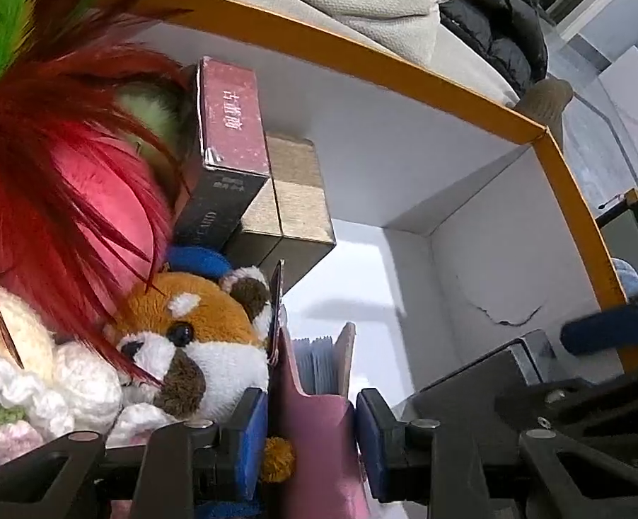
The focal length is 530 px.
The maroon box at <230, 123> sits 0.177 meters from the camera.
Measured from the camera, the closer of the gold box at <293, 201> and the pink card holder at <315, 442> is the pink card holder.
The red panda plush at <198, 350> lies at roughly 0.155 meters from the camera.
For the spot at pixel <611, 13> versus the spot at pixel <205, 128>, the deeper object is the spot at pixel <611, 13>.
The scene depth at the spot at pixel <255, 284> is 0.182 meters.
